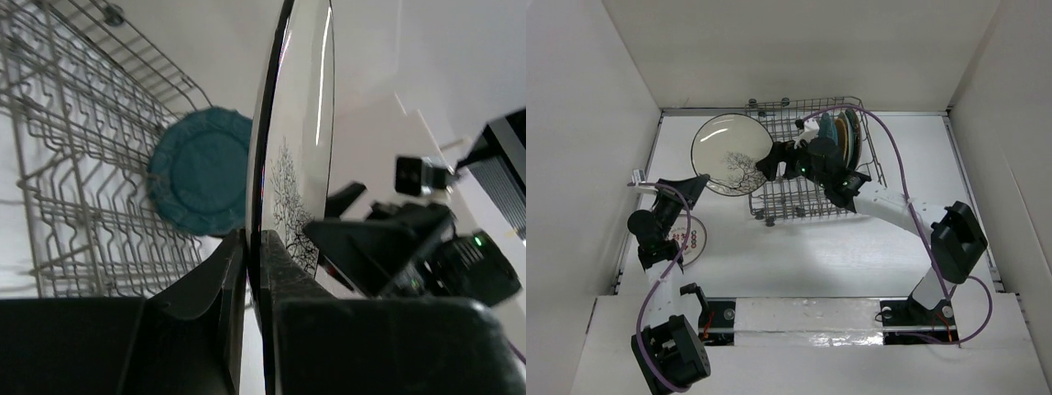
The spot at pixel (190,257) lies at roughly 61 centimetres from the camera.
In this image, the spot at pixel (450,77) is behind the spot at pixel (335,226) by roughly 82 centimetres.
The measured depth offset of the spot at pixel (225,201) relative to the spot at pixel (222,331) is 47 centimetres.
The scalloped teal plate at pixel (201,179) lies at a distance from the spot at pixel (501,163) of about 418 centimetres.
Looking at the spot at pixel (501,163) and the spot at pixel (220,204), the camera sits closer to the spot at pixel (220,204).
